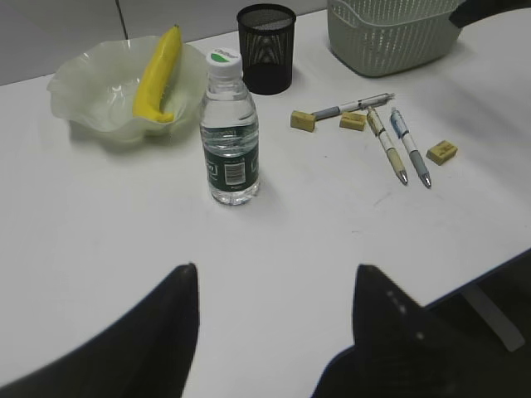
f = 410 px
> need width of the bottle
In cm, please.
roughly 5.6 centimetres
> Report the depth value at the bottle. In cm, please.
roughly 38.5 centimetres
